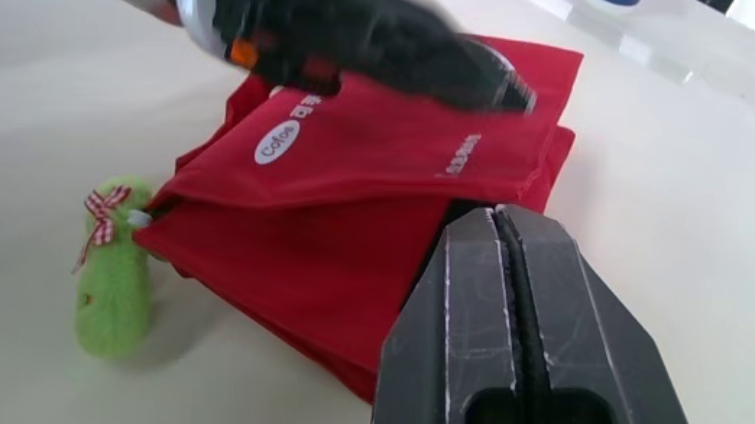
What's the camera depth reading for the fuzzy green charm?
a. 43 cm
b. 22 cm
c. 162 cm
d. 83 cm
b.

In the real world, how long is the fuzzy green charm?
a. 5 cm
b. 8 cm
b.

